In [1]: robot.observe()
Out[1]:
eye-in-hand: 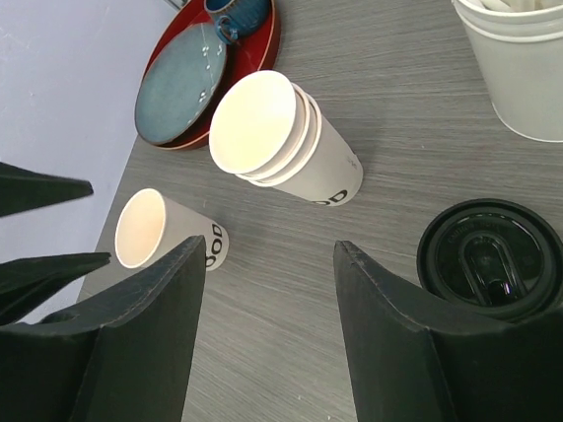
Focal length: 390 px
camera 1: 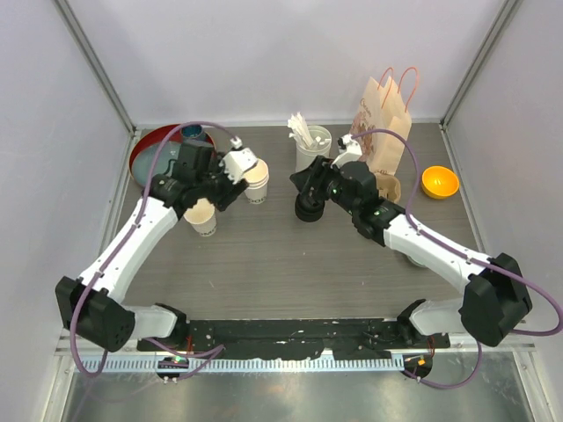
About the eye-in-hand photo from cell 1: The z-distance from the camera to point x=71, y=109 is 66.8 cm.
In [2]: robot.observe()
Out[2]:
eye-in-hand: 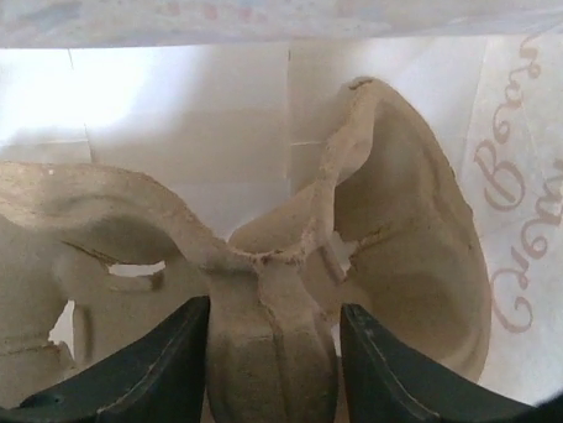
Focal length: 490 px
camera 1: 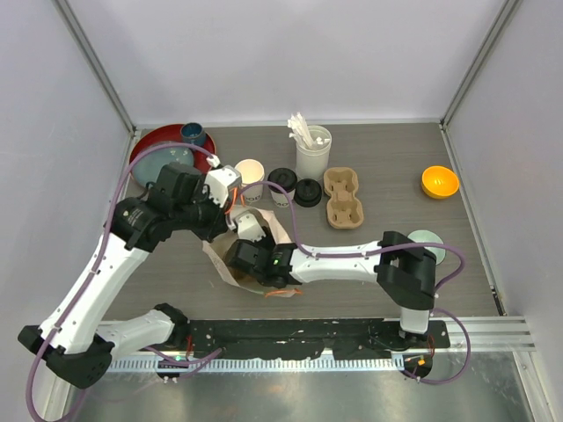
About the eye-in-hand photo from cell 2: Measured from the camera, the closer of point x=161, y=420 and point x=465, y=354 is point x=161, y=420.
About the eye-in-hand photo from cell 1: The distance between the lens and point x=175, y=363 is 10.8 cm.
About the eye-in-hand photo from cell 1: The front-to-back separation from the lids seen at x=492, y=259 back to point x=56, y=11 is 37.5 cm.
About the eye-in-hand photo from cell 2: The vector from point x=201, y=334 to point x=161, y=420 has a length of 4.2 cm.
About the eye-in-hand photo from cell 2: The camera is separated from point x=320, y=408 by 11.5 cm.
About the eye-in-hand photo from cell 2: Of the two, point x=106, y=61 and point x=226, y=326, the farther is point x=106, y=61.
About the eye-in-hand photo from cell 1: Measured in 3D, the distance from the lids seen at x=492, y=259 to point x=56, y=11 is 72.9 cm.
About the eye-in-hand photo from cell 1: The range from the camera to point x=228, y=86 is 56.0 cm.
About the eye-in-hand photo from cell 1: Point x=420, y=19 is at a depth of 40.5 cm.
